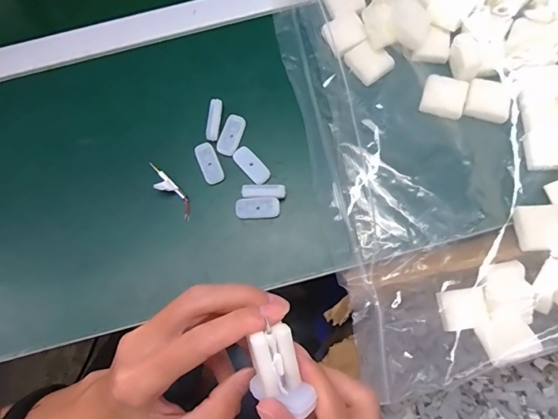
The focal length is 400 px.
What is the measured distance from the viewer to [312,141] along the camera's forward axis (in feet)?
1.351

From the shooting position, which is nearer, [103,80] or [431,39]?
[431,39]

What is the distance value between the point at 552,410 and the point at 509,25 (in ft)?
1.770

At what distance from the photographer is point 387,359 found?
0.347m

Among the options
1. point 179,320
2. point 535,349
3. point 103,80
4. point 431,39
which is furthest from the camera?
point 103,80

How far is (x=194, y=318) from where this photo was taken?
229 mm

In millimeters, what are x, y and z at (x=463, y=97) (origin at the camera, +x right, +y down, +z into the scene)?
(187, -113, 408)

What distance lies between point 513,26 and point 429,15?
3.37 inches

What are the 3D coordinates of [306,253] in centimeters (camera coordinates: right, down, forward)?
(2.7, 4.2, 38.8)

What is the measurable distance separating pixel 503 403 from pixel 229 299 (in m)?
0.597

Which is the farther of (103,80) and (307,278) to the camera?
(103,80)

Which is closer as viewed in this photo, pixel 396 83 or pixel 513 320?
pixel 513 320

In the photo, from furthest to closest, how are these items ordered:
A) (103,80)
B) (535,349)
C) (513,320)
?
(103,80) → (513,320) → (535,349)

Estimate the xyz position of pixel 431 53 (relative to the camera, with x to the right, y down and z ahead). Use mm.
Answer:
(161, -164, 424)

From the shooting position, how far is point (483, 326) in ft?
1.222

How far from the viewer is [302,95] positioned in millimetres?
432

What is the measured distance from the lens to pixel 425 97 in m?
0.412

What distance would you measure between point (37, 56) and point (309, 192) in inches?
14.11

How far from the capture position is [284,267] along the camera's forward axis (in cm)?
38.6

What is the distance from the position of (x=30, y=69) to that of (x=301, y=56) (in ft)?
1.044

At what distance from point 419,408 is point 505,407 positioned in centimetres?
12.7

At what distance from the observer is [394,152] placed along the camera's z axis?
407 millimetres

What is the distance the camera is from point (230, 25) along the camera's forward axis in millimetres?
467
